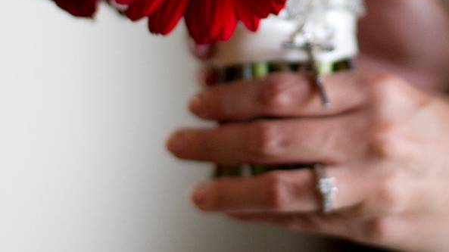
Say the depth of the diamond engagement ring seen at (325,188).
[A] 0.05 m [B] 0.42 m [C] 0.21 m [D] 0.10 m
[B] 0.42 m
depth of the surface at (369,166)
[A] 4.43 m [B] 0.94 m [C] 0.43 m [D] 2.04 m
[C] 0.43 m
How far from the surface at (105,78) is the diamond engagement ring seen at (325,188)?
[A] 0.22 m [B] 0.08 m [C] 0.13 m [D] 0.38 m
[A] 0.22 m
What's the spatial distance between the surface at (286,144) and the surface at (135,60)?
[A] 0.22 m [B] 0.38 m [C] 0.13 m [D] 0.08 m
[A] 0.22 m
Determine whether the surface at (135,60) is positioned at a distance of less than 0.36 m from the camera.
[A] No [B] Yes
[A] No
